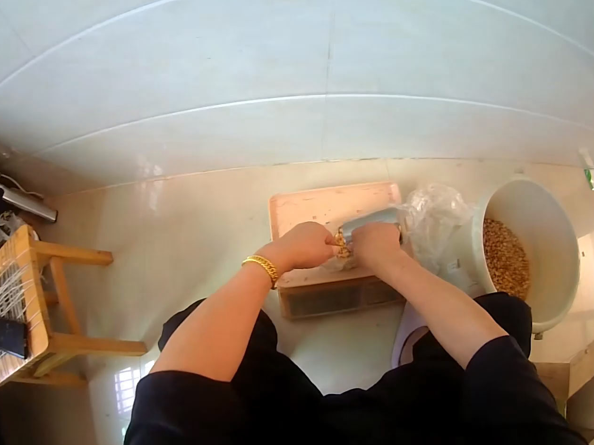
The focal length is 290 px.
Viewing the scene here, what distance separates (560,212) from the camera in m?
0.500

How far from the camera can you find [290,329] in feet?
2.392

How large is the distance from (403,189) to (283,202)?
0.425 m

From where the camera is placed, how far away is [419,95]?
1.992 ft

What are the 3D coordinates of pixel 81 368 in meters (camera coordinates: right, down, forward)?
(-0.683, 0.456, 0.648)

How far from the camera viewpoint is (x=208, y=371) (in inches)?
9.39

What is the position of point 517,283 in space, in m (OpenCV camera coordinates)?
(0.579, 0.156, 0.594)

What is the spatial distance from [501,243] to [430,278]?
1.511 feet

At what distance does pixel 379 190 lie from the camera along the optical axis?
725 millimetres

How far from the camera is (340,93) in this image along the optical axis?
1.999ft

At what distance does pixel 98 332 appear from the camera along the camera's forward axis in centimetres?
74.8

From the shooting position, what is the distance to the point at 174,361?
0.220 meters

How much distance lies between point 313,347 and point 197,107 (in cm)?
65.8

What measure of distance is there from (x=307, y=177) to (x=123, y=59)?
608 millimetres

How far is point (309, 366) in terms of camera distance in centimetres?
65.9

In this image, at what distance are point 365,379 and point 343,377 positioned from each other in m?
0.055

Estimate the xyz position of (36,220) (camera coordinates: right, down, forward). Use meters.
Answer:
(-1.072, -0.016, 0.841)

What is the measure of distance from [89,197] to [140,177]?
0.271 meters
